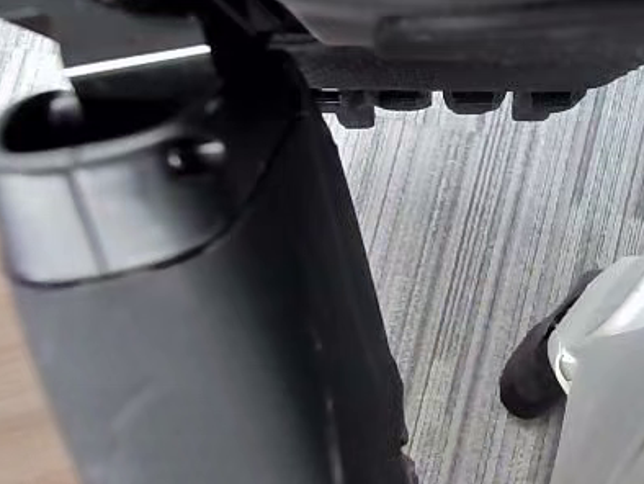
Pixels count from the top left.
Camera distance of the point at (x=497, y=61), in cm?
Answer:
6.3 cm.
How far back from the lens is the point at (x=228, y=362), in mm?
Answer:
55 mm.
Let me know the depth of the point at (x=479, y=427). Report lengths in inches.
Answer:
22.7 in.
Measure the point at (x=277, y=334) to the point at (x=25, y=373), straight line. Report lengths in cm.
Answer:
50.3 cm.
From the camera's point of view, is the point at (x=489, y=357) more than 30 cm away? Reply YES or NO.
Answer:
YES.
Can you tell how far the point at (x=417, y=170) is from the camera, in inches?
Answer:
24.2 in.
